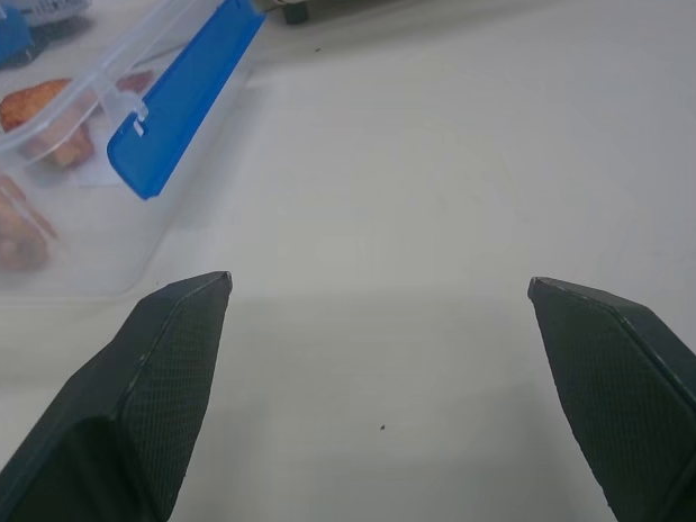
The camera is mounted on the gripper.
**Question:** Between the surface at (186, 66) and the surface at (595, 413), what's the distance?
**Answer:** 7.3 in.

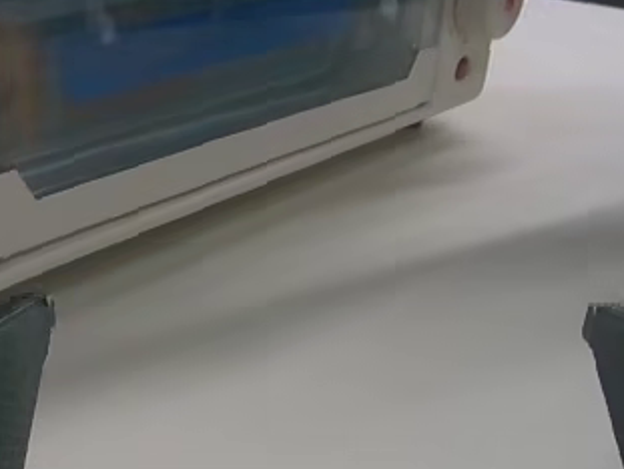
**Question:** Between the surface at (348, 115) and the surface at (346, 343), what's the distance?
**Answer:** 4.9 in.

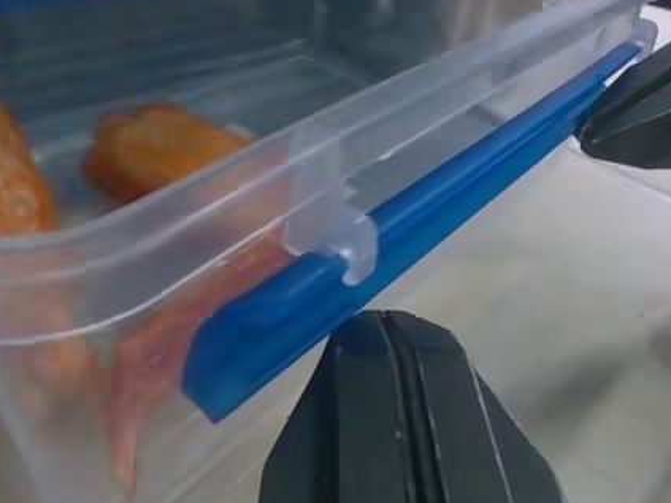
**Question:** Between the surface at (525, 138) and the surface at (222, 380), what's the distance?
**Answer:** 3.5 in.

